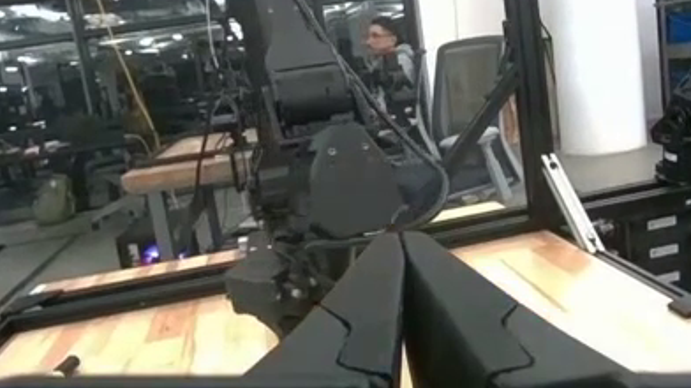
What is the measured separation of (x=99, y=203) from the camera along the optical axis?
3701 millimetres

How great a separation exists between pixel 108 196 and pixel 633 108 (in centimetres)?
343.7

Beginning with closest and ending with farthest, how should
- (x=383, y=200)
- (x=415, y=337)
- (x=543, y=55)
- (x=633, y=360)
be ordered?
1. (x=415, y=337)
2. (x=383, y=200)
3. (x=633, y=360)
4. (x=543, y=55)

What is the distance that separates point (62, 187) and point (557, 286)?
363.3cm

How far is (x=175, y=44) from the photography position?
12.230ft

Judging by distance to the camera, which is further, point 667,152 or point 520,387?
point 667,152

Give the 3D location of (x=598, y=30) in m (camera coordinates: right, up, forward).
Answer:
(1.615, 1.041, 3.543)

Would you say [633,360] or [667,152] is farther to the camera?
[667,152]

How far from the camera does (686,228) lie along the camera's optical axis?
803 millimetres

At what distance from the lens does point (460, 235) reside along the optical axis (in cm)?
79.5

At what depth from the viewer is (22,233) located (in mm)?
3799

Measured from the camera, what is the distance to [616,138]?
366.2 cm

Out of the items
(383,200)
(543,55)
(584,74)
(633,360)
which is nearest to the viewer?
(383,200)

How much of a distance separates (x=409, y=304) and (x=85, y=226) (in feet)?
13.156

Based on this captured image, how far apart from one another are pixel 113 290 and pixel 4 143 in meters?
3.272

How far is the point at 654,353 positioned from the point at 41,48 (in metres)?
4.054

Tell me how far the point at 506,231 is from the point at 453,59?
82.46 inches

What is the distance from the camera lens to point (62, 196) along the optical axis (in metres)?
3.656

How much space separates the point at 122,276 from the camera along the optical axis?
33.26 inches

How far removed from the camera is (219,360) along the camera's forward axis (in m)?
0.598

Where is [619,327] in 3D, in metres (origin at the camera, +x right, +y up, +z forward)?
(0.255, -0.123, 0.534)

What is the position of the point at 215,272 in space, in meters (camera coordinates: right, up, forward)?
(-0.180, -0.108, 0.806)

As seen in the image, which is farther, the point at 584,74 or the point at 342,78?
the point at 584,74
